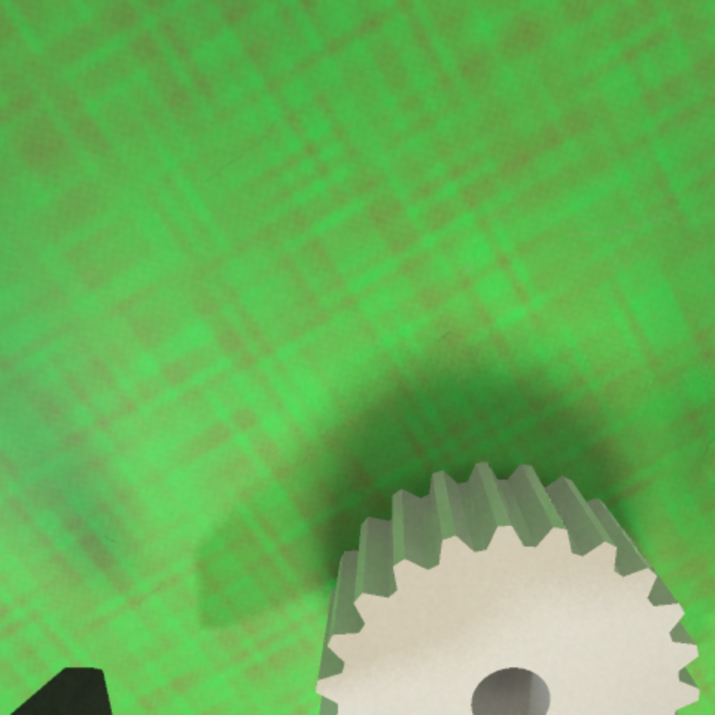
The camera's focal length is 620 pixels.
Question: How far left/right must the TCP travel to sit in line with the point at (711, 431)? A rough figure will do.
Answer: Right: 2 in.

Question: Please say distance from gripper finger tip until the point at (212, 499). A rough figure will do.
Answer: 2 in.

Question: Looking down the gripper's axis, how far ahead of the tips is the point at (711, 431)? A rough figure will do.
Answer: 1 in.

